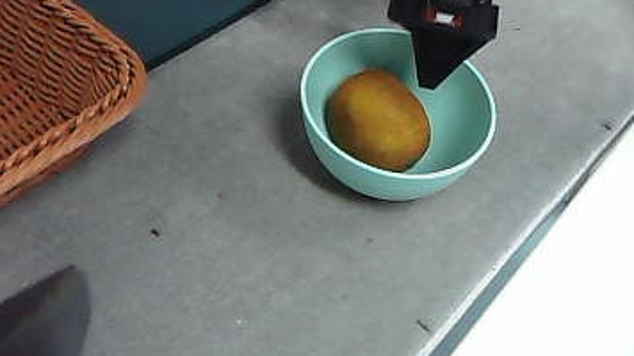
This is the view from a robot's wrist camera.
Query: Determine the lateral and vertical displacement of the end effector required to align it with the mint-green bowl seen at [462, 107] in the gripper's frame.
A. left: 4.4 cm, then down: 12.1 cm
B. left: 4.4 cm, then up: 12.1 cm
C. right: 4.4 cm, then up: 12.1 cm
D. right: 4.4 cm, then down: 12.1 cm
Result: D
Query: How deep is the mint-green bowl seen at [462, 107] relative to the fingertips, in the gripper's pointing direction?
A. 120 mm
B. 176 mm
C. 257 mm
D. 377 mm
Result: D
